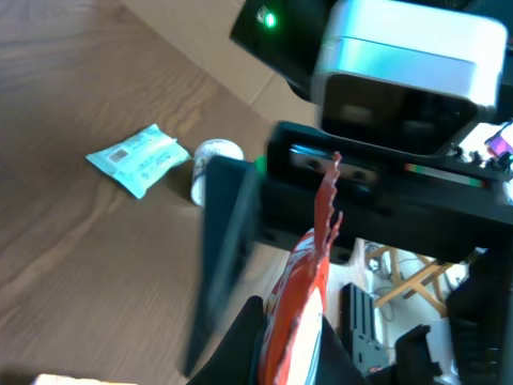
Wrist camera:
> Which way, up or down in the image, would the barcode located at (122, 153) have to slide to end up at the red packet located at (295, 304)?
Down
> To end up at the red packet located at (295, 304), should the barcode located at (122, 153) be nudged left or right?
Right
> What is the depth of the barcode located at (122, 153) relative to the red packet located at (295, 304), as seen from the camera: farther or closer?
Farther
